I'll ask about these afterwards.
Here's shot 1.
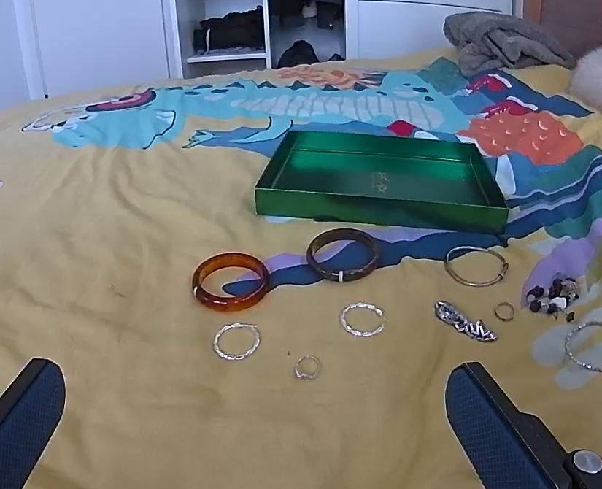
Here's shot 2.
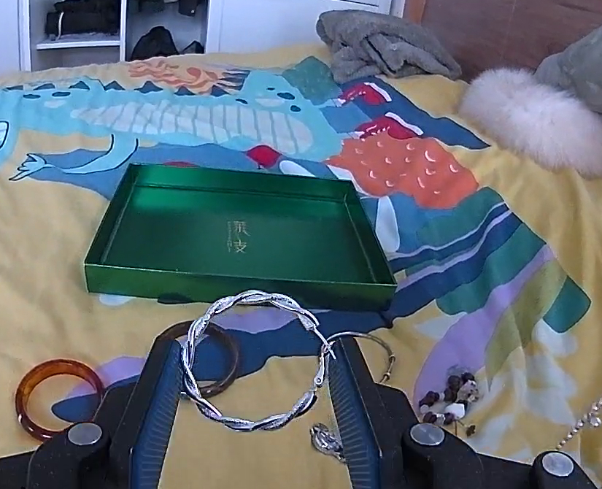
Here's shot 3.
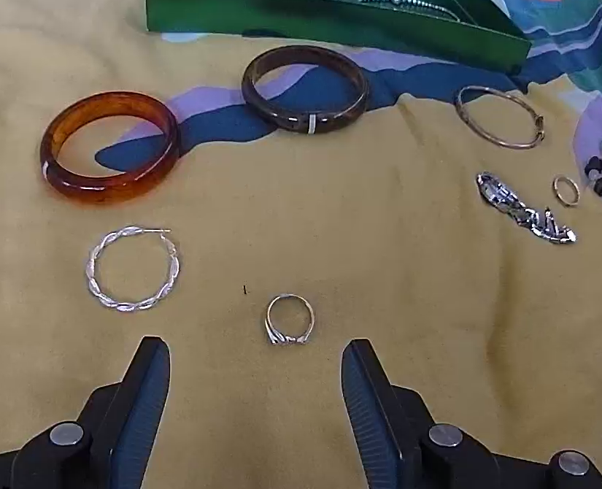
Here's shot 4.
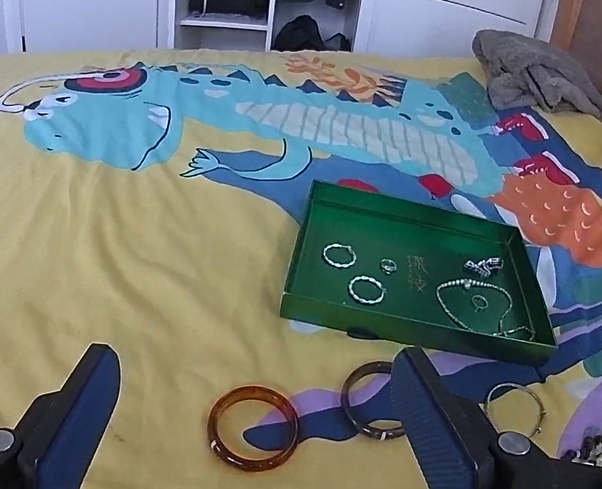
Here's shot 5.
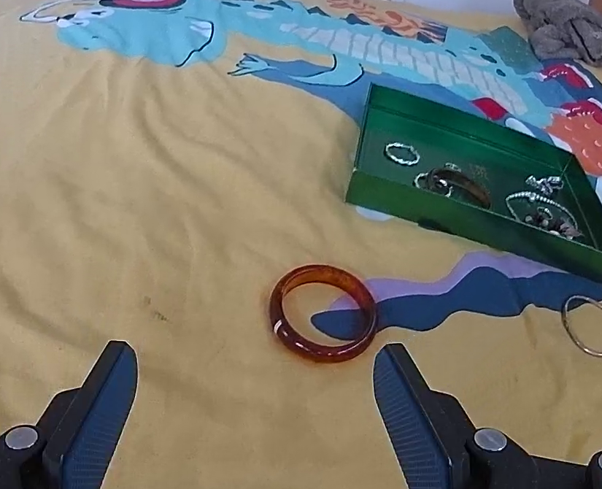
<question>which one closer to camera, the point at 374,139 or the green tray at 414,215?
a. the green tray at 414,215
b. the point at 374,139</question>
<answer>a</answer>
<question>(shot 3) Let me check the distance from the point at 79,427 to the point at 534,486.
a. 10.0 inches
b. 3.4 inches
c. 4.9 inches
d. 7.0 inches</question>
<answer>b</answer>
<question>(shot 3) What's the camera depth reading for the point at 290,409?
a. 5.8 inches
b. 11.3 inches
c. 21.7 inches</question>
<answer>a</answer>
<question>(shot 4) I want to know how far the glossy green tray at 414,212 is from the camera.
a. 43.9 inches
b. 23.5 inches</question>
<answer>b</answer>
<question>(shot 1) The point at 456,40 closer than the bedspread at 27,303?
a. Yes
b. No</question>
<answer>b</answer>
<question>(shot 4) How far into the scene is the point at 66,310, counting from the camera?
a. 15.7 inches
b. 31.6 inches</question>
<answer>a</answer>
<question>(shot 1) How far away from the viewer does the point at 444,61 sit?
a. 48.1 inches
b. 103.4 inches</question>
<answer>a</answer>
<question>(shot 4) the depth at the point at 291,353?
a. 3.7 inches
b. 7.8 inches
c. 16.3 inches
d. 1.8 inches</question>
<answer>c</answer>
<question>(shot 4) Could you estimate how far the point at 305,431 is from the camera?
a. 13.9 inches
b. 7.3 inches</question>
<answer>a</answer>
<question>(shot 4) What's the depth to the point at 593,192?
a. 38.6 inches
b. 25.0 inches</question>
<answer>b</answer>
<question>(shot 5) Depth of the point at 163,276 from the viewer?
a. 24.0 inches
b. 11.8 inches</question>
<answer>b</answer>
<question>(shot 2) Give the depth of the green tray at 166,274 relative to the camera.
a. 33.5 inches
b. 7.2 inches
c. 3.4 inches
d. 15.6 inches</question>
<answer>d</answer>
